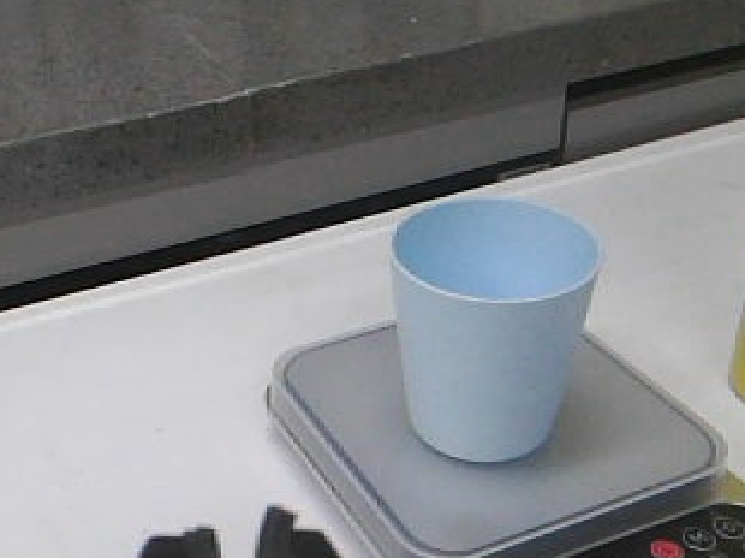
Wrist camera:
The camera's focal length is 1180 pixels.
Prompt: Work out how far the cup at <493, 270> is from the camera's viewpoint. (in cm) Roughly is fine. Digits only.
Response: 46

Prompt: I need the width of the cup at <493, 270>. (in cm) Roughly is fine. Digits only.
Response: 6

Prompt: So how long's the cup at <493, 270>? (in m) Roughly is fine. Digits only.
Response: 0.10

